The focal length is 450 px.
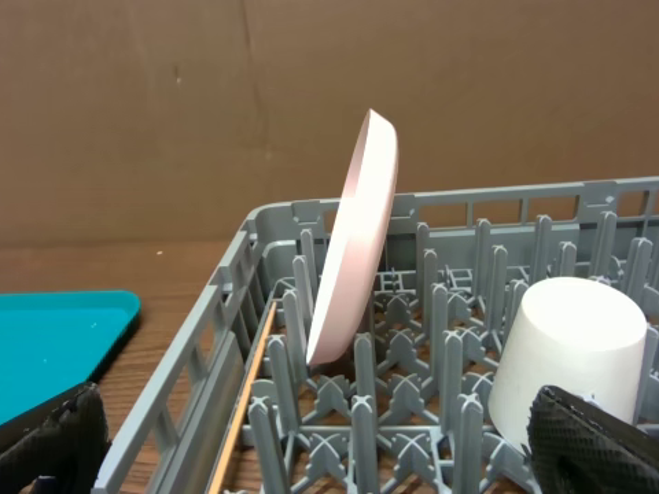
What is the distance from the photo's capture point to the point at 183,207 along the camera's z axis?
0.644 m

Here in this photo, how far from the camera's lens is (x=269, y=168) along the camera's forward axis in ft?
1.994

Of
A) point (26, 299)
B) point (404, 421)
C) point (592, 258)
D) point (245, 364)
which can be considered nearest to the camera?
point (404, 421)

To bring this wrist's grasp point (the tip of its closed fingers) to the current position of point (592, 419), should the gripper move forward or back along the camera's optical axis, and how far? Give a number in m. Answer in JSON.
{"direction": "back", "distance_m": 0.018}

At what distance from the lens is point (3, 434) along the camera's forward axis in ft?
0.221

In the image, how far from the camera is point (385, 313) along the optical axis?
40.1 centimetres

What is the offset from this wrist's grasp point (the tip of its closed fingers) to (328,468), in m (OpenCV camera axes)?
(0.002, 0.100, 0.175)

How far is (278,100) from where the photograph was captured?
22.38 inches

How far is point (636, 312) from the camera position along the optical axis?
22.6 cm

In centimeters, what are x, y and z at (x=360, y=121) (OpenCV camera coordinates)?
(3.9, -16.1, 57.3)

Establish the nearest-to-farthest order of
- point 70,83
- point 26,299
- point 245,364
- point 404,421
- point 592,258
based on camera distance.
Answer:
point 404,421 → point 245,364 → point 592,258 → point 26,299 → point 70,83

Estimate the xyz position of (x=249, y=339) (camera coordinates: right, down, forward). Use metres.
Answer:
(-0.072, 0.083, 0.395)

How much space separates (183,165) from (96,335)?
0.871ft

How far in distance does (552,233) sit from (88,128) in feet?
1.955

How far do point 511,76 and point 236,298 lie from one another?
0.422 metres

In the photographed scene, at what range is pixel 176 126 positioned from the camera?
59.2cm

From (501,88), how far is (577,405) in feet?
1.765

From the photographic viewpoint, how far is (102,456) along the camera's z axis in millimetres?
94

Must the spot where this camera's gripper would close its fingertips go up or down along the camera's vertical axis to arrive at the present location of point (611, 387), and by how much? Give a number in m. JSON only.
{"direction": "down", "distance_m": 0.033}

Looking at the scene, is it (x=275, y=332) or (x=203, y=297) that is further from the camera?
(x=275, y=332)

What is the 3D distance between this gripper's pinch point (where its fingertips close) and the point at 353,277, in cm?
14.5

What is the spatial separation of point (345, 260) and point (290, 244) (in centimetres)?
23.7

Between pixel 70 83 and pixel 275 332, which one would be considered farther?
pixel 70 83

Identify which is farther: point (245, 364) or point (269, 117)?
point (269, 117)

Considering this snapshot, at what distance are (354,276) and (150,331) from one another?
30.2 centimetres

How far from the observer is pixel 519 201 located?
0.434m

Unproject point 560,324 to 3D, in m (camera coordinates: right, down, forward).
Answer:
(0.115, 0.039, 0.224)
